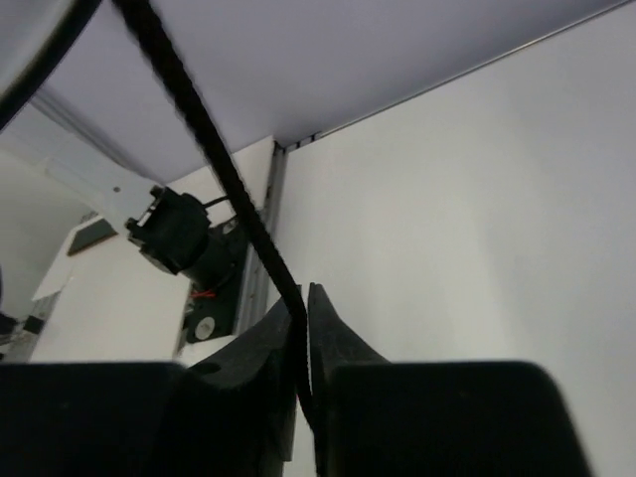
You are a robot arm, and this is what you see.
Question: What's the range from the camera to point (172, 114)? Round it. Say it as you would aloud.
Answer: sixty-nine centimetres

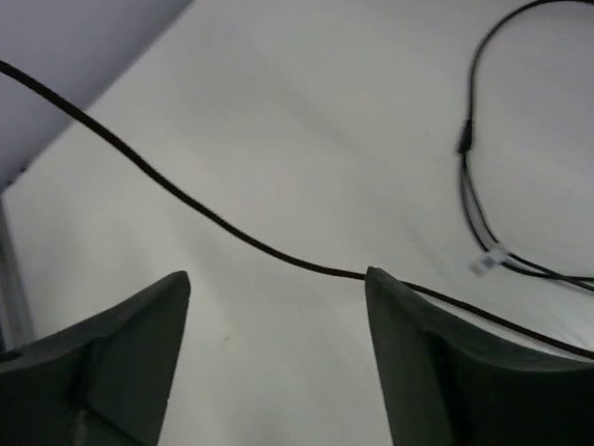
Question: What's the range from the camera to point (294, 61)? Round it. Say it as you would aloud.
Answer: forty-four centimetres

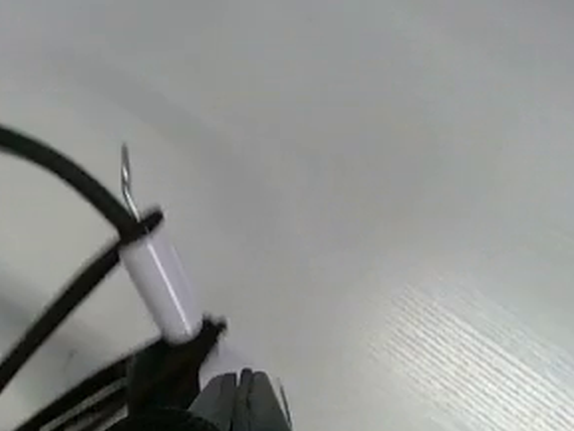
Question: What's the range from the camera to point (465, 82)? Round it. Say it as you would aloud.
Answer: forty-six centimetres

